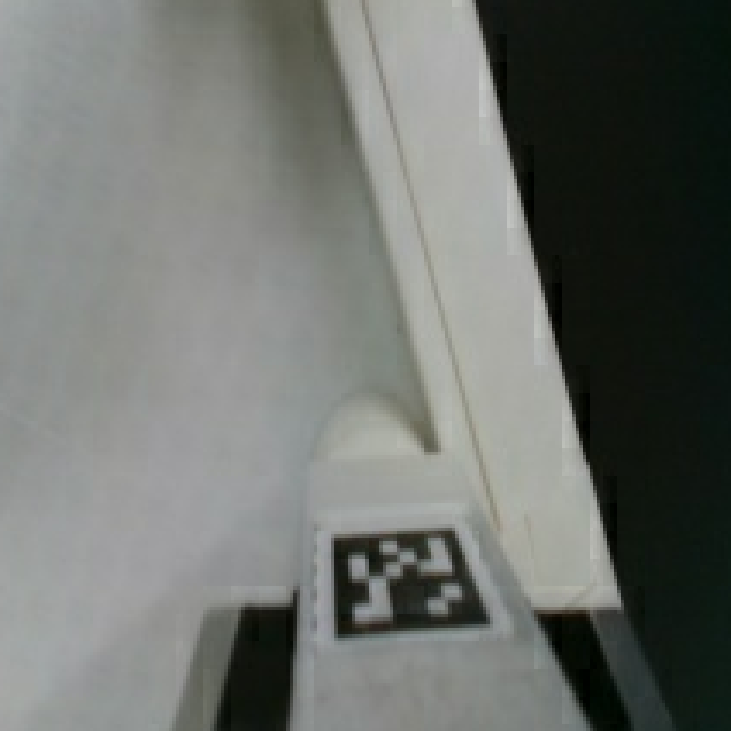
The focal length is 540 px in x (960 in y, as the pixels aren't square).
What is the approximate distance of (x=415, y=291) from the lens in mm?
115

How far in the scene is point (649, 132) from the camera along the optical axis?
144mm

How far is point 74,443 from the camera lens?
0.452 ft

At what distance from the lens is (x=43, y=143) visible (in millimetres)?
132

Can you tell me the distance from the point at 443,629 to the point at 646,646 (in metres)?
0.114

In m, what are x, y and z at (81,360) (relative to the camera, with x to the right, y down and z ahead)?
(-0.070, -0.001, 0.136)

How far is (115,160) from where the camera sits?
0.133 meters

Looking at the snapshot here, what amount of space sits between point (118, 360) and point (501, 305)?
0.305 ft

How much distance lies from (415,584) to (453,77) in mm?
63

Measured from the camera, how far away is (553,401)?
0.119 m

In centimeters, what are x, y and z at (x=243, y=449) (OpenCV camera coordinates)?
(-3.2, 1.2, 14.1)

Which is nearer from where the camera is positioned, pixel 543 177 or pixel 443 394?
pixel 443 394

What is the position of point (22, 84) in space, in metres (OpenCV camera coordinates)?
(-0.081, -0.037, 0.130)

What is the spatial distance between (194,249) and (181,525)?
0.131 ft

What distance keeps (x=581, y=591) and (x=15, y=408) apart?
0.452 feet

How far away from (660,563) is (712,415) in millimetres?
27

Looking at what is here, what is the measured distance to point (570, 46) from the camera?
14.0cm

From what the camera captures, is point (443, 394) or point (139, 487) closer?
point (443, 394)

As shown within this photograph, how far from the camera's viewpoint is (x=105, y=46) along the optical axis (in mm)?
131

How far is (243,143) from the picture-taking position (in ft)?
0.441

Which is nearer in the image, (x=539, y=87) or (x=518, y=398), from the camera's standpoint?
(x=518, y=398)
